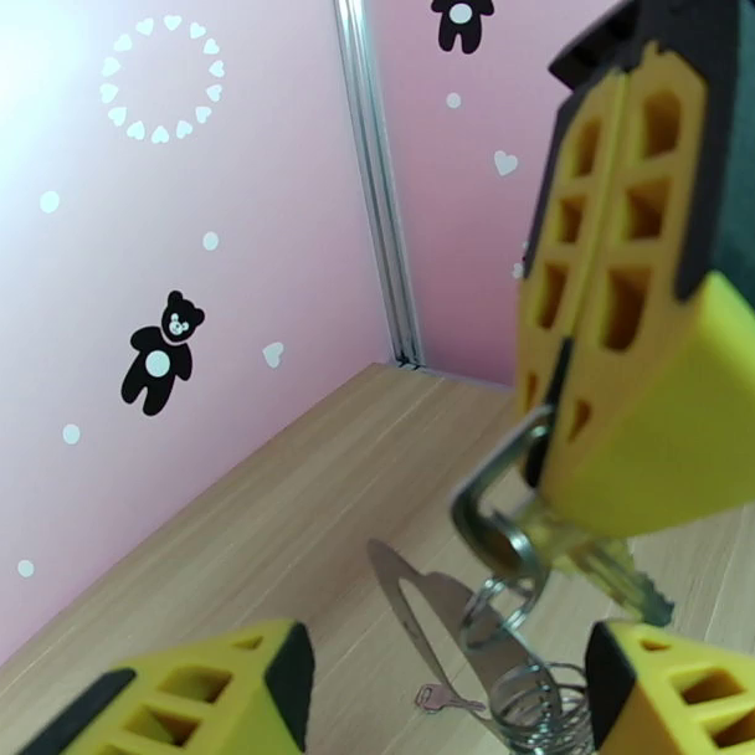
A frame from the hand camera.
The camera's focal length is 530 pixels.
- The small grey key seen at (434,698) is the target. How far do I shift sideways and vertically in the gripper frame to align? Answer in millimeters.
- The in-plane displacement from the gripper axis to the small grey key seen at (434,698) amounts to 13 millimeters to the left and 293 millimeters down.
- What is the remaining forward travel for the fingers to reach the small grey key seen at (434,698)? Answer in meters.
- The small grey key seen at (434,698): 0.146 meters.
